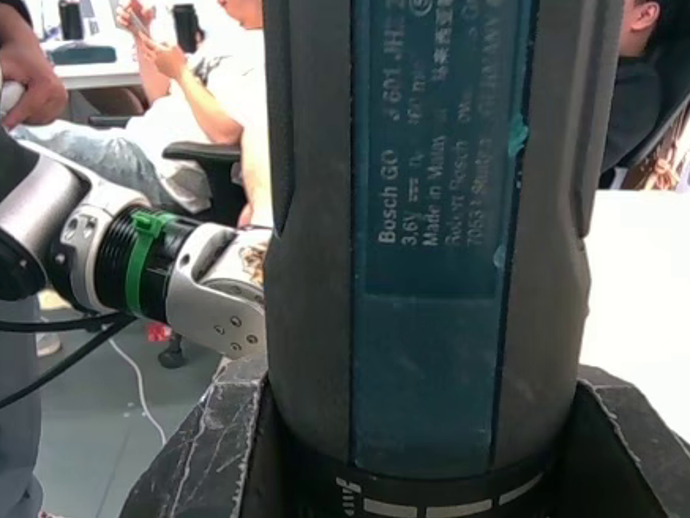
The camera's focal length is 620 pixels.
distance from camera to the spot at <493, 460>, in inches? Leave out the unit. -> 2.7
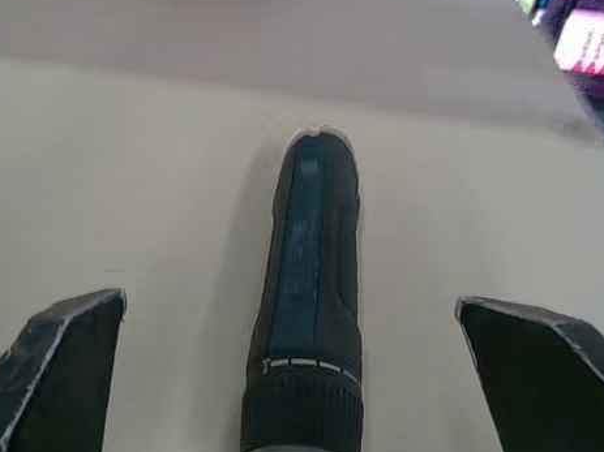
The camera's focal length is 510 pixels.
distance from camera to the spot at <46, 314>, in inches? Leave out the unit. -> 2.9
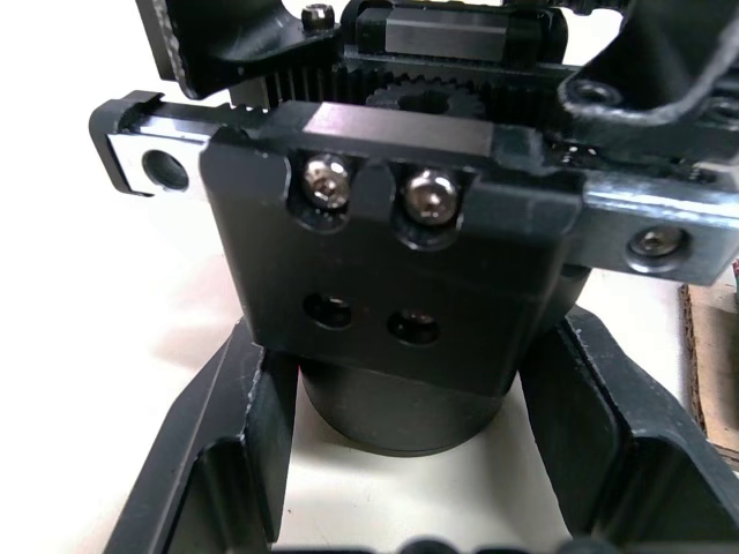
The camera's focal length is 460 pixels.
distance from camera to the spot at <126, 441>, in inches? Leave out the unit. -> 3.5
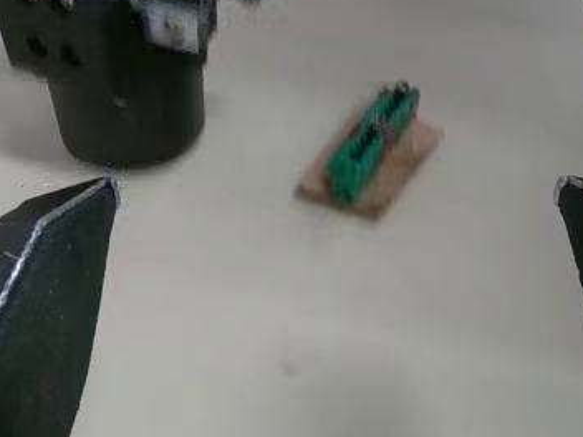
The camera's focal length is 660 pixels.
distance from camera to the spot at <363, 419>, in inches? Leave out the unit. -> 6.0
